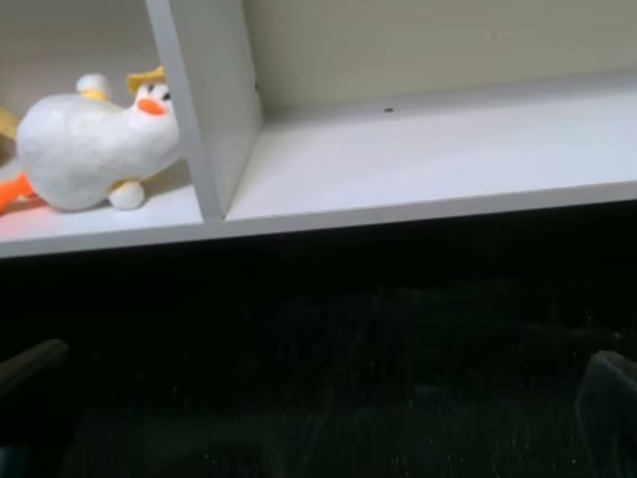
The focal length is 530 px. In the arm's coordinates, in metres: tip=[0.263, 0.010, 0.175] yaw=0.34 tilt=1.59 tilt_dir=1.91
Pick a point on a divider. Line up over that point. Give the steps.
Divider: at (195, 50)
Where the gripper would land: below the picture
Gap right in the picture ≈ -0.083 m
Gap up in the picture ≈ 0.236 m
Picture right, in the arm's axes = (cos(yaw), sin(yaw)) = (cos(0.34), sin(0.34)) = (0.943, 0.333)
Picture up, in the arm's axes = (-sin(yaw), cos(yaw)) = (-0.333, 0.943)
Move = gap right × picture right + gap up × picture up = -0.083 × (0.943, 0.333) + 0.236 × (-0.333, 0.943) = (-0.157, 0.195) m
Goal = tip + move = (0.263, 0.010) + (-0.157, 0.195) = (0.106, 0.205) m
Length of the move = √((-0.157)² + 0.195²) = 0.250 m
Lined up to begin with (within 0.02 m)? 0.250 ≥ 0.02, so no
